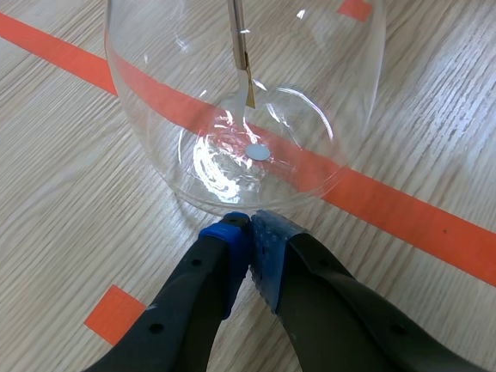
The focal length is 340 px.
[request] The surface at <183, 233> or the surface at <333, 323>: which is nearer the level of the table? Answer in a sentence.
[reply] The surface at <183, 233> is lower.
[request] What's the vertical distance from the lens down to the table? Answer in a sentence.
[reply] The camera is at 0.13 m.
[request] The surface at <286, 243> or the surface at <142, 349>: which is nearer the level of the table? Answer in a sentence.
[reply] It's the surface at <286, 243>.
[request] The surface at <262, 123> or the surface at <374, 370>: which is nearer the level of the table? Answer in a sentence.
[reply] The surface at <262, 123> is lower.
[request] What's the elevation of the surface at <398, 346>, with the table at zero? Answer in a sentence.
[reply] It's 0.06 m up.
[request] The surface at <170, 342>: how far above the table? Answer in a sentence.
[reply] Its height is 0.07 m.
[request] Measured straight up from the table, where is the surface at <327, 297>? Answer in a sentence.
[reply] It's 0.05 m up.
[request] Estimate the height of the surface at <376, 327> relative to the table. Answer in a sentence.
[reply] Its height is 0.06 m.
